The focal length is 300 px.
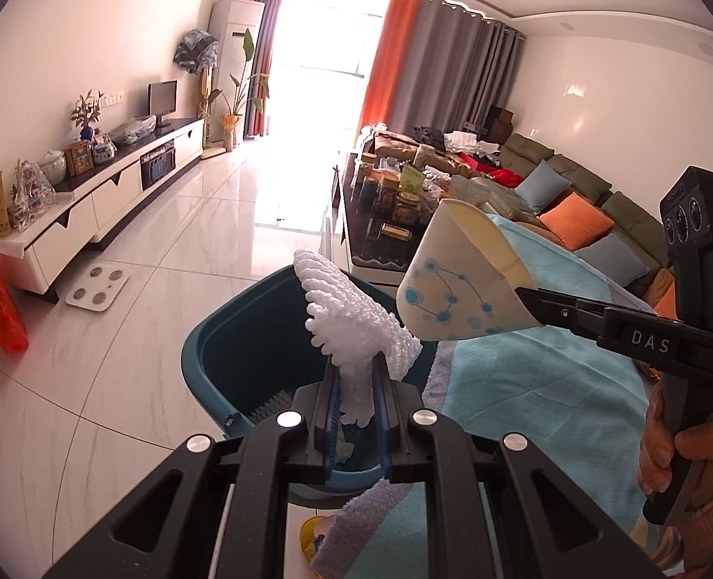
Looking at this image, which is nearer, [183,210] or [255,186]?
[183,210]

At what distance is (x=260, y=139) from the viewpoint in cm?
308.5

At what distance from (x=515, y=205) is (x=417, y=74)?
2224mm

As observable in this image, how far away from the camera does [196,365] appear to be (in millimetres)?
201

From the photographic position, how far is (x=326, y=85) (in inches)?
118.17

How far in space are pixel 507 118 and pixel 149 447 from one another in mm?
4077

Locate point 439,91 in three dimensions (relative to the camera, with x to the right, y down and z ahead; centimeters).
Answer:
(99.9, -238.9, 290.9)

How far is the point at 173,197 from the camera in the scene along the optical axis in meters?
1.664

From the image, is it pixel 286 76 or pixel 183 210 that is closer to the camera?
pixel 183 210

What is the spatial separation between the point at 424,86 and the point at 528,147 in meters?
1.502

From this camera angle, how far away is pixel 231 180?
2025 mm

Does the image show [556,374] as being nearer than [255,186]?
Yes

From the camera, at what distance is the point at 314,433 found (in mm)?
76

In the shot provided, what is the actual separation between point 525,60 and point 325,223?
3.466 m

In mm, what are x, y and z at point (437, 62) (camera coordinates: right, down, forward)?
(966, -2709, 2686)

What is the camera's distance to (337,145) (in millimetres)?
3264

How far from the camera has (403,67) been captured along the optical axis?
107.88 inches
